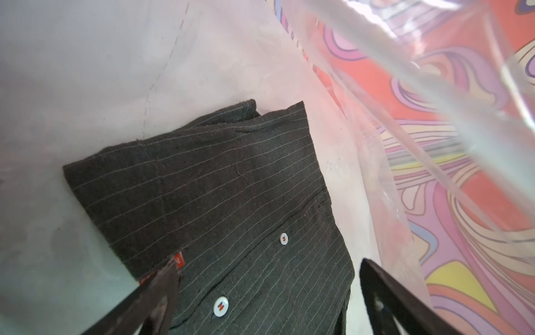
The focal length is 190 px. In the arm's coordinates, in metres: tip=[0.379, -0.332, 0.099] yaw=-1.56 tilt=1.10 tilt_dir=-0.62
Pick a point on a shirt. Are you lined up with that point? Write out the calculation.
Shirt: pixel (216, 188)
Going straight down, the gripper lands at: (206, 261)
Gap right in the picture ≈ 0.006 m
Gap up in the picture ≈ 0.050 m
Picture right, in the arm's axes = (cos(yaw), sin(yaw)) = (cos(-1.56), sin(-1.56)) = (0.011, -1.000)
Picture up, in the arm's axes = (-sin(yaw), cos(yaw)) = (1.000, 0.011)
Move = gap right × picture right + gap up × picture up = 0.006 × (0.011, -1.000) + 0.050 × (1.000, 0.011) = (0.050, -0.005) m
Target = tip + move = (0.379, -0.332) + (0.050, -0.005) = (0.429, -0.337) m
Length of the move = √(0.050² + (-0.005)²) = 0.050 m
Lined up (within 0.02 m)? 0.050 ≥ 0.02, so no
